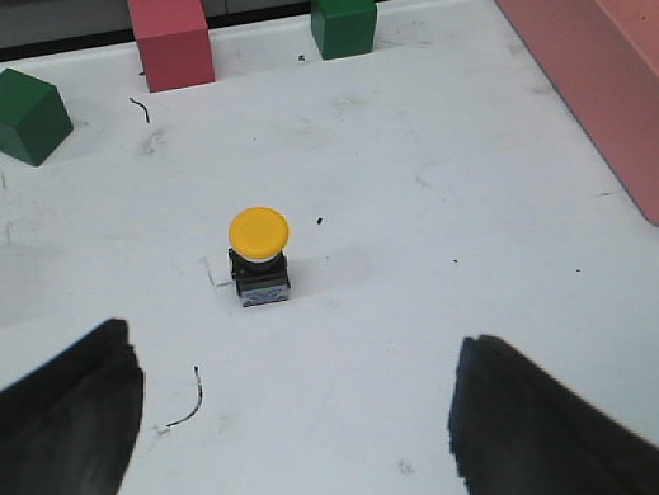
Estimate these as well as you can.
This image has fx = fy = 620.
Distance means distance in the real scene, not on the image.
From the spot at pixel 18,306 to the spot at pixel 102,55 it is twenty-six centimetres.
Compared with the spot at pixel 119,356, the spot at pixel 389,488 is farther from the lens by twenty-eight centimetres.
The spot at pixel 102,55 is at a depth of fifty-six centimetres.
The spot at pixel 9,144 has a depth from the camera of forty-eight centimetres.
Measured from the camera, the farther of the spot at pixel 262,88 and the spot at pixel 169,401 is the spot at pixel 262,88.
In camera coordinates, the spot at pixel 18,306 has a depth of forty-three centimetres.
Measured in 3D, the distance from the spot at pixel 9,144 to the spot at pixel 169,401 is twenty-five centimetres.
